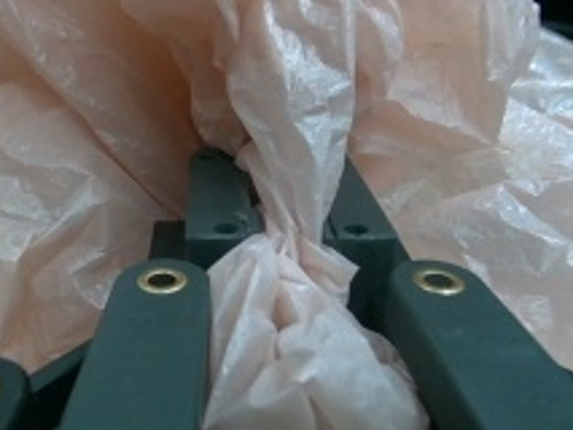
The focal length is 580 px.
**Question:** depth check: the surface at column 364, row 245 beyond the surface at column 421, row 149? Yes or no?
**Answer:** No

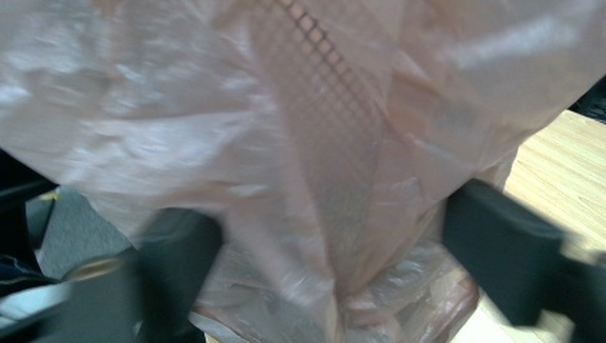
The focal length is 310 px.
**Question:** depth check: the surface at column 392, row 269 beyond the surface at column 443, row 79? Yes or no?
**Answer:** Yes

